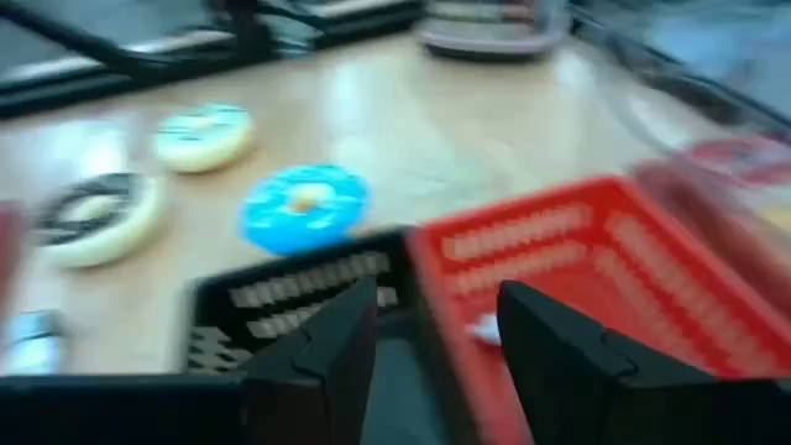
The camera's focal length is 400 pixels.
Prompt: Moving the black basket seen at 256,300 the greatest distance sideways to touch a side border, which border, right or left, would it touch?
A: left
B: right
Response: B

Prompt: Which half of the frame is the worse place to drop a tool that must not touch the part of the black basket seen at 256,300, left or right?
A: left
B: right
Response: A

